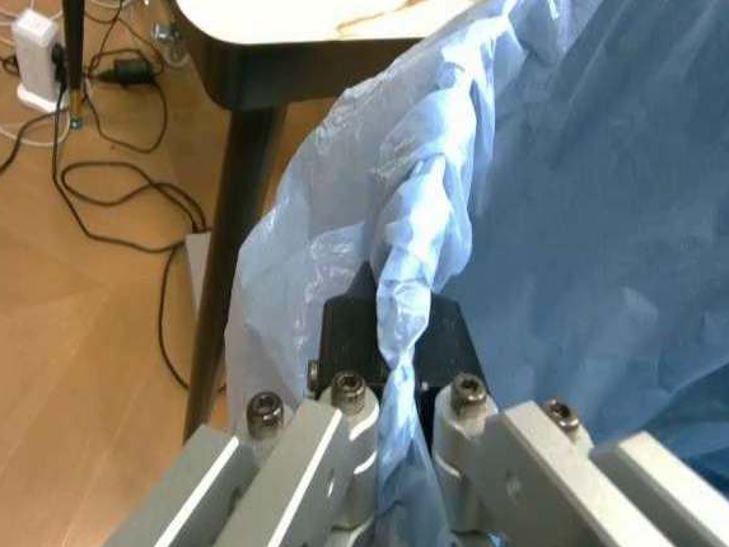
The range from the camera to the spot at column 40, row 111 is 103 cm.
The vector from the spot at column 82, row 392 to the spot at column 127, row 420 has a length of 10 cm.
The spot at column 60, row 454 has a depth from the camera of 74 cm.
The actual distance between the spot at column 60, row 454 and the spot at column 40, row 111 is close to 69 cm.
